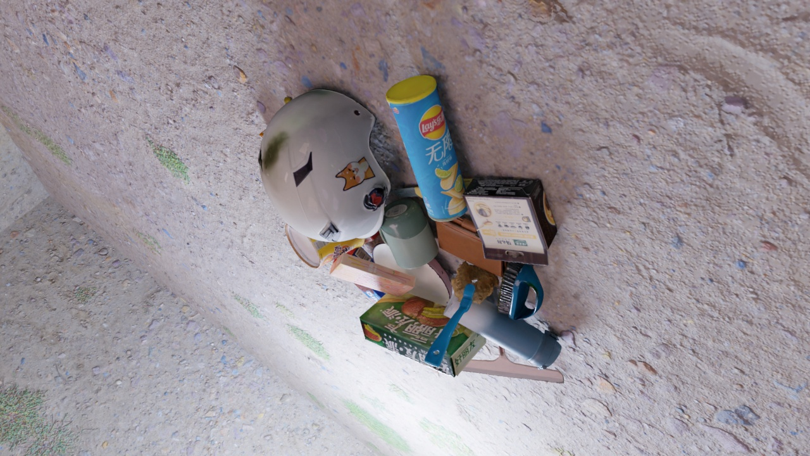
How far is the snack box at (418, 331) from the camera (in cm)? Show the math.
Opposite edges: (368, 308), (476, 354)
Physical size across the line of sight ≈ 23.3 cm
Apparent size = √((476 − 368)² + (354 − 308)²) = 117 px
Focal length ≈ 580 px
Distance from the camera = focal length × physical size ÷ apparent size = 580 × 23.3 ÷ 117 = 115.5 cm
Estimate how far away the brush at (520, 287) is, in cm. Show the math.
Opposite edges: (518, 263), (518, 319)
Physical size across the line of sight ≈ 9.6 cm
Apparent size = 319 − 263 = 56 px
Distance from the camera = focal length × physical size ÷ apparent size = 580 × 9.6 ÷ 56 = 99.4 cm
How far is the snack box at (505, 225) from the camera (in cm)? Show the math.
Opposite edges: (472, 220), (554, 221)
Physical size across the line of sight ≈ 12.3 cm
Apparent size = √((554 − 472)² + (221 − 220)²) = 82 px
Distance from the camera = focal length × physical size ÷ apparent size = 580 × 12.3 ÷ 82 = 87.0 cm
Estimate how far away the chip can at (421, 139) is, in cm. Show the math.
Opposite edges: (408, 78), (447, 221)
Physical size across the line of sight ≈ 21.6 cm
Apparent size = √((447 − 408)² + (221 − 78)²) = 148 px
Distance from the camera = focal length × physical size ÷ apparent size = 580 × 21.6 ÷ 148 = 84.6 cm
